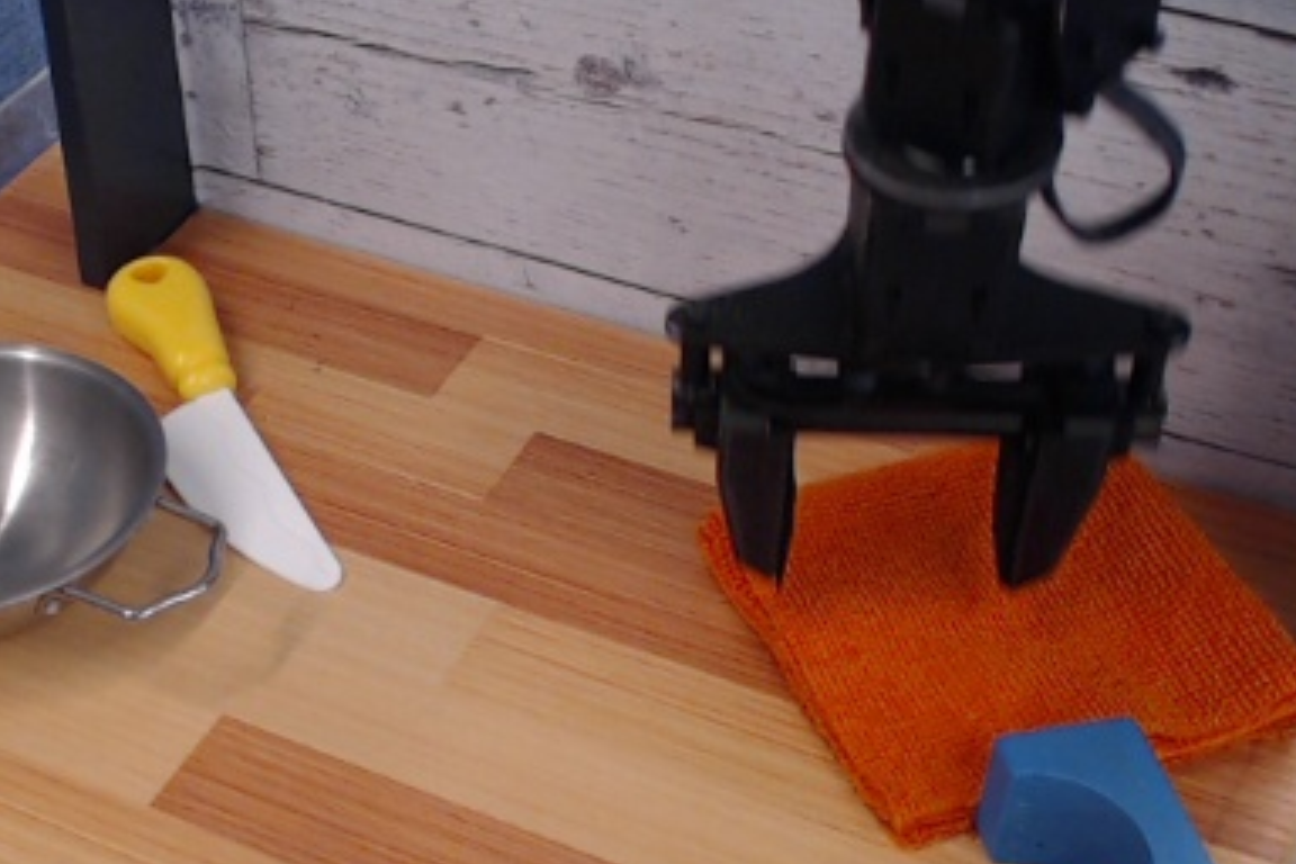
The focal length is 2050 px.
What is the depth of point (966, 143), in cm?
36.8
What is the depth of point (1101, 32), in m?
0.355
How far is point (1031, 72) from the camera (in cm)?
35.9
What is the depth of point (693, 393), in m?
0.432
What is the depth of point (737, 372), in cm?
42.5
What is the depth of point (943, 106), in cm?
36.6
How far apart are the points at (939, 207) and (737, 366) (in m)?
0.066
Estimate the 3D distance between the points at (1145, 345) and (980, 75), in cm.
8.0
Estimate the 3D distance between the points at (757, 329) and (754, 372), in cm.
1.1
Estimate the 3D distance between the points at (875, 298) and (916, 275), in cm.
0.9
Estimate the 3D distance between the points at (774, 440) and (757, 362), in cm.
1.7
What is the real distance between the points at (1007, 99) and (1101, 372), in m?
0.081
